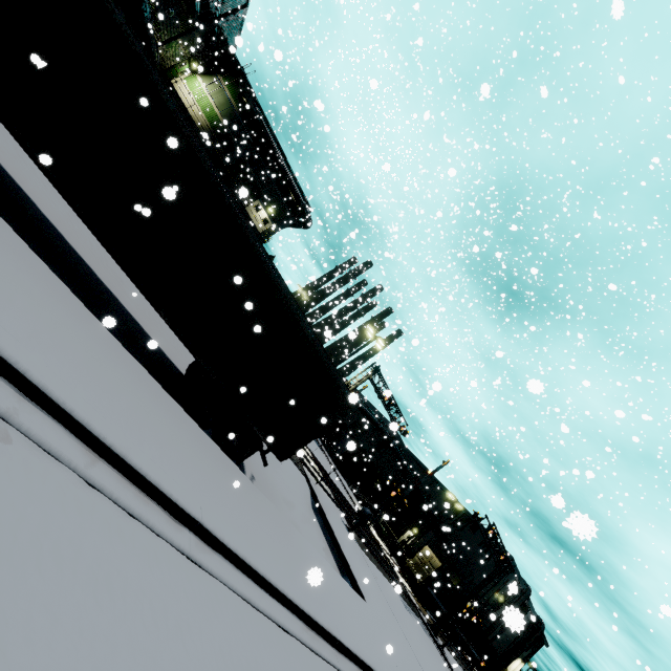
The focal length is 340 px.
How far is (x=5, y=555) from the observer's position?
2.66 metres

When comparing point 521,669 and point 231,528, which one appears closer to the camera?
point 231,528

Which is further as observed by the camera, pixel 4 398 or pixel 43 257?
pixel 43 257

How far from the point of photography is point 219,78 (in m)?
31.9

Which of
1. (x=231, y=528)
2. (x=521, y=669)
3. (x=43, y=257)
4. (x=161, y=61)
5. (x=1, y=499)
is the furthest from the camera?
(x=521, y=669)

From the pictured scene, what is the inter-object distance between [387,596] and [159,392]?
2021 cm

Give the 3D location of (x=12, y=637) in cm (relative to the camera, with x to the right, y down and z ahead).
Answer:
(-230, 215, 238)

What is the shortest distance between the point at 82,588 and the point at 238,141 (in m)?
39.5

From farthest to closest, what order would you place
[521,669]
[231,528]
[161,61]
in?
[521,669]
[161,61]
[231,528]

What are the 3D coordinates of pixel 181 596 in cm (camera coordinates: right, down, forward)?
(-192, 325, 418)

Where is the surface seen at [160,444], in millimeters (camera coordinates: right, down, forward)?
(-2868, 1783, 5512)

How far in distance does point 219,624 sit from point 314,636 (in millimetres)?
3388

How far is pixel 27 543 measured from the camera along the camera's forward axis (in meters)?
2.88

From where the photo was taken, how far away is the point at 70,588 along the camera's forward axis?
297 centimetres

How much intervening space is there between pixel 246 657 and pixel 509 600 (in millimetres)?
81462

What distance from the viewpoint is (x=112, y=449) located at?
4293mm

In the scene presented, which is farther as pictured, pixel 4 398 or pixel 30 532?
pixel 4 398

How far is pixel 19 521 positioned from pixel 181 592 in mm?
2216

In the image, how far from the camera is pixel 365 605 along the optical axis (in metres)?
11.7

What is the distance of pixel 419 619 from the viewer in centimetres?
2766

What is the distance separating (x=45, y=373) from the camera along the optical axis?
392 centimetres

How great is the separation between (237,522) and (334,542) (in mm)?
10089

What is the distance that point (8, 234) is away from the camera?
523 cm
